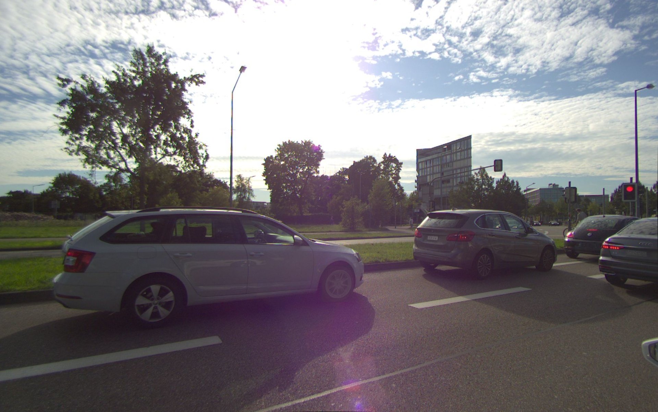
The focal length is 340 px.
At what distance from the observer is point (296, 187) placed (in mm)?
77908

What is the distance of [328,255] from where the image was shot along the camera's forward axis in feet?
18.0

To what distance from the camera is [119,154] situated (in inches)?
749

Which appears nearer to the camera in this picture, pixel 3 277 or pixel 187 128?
pixel 3 277

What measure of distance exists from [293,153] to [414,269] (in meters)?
72.6

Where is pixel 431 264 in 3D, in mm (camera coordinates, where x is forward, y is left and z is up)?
(8867, -2632, -1399)

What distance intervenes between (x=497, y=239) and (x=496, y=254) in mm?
391

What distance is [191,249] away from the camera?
444 cm

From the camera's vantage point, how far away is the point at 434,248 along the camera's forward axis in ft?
26.0

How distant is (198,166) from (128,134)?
15.8ft

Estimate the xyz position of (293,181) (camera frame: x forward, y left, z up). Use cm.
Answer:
(7781, 866, 599)

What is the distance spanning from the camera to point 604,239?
6930 millimetres

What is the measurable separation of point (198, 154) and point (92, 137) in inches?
218

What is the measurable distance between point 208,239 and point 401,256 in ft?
19.8

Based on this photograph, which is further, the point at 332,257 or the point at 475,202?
the point at 475,202

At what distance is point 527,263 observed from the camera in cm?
961

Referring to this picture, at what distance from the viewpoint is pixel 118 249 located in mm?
4043

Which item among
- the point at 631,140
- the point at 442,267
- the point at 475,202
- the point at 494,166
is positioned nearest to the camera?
the point at 442,267

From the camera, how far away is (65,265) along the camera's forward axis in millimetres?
3819

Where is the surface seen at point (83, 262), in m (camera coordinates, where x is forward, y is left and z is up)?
(3.87, 2.84, -0.59)

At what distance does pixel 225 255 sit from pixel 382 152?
7589 cm

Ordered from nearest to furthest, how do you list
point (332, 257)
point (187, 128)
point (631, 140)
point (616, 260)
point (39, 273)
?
point (332, 257)
point (39, 273)
point (616, 260)
point (187, 128)
point (631, 140)

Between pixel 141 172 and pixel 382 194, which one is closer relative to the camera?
pixel 141 172
